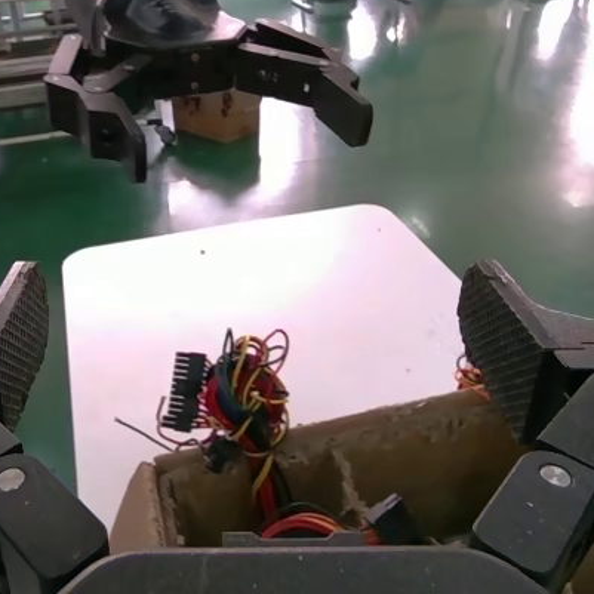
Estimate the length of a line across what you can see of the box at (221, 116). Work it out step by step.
Physical size ≈ 38.3 cm
Edges: (174, 116), (258, 116)
Size in the image = 258 - 174 = 84 px
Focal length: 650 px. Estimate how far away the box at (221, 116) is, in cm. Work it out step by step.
Depth = focal length · physical size / size in the image = 650 · 38.3 / 84 = 296.4 cm
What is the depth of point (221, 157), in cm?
267.6
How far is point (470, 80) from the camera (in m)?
3.220
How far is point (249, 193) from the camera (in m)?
2.407
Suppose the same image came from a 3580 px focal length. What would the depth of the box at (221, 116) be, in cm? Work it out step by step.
Depth = focal length · physical size / size in the image = 3580 · 38.3 / 84 = 1632.3 cm
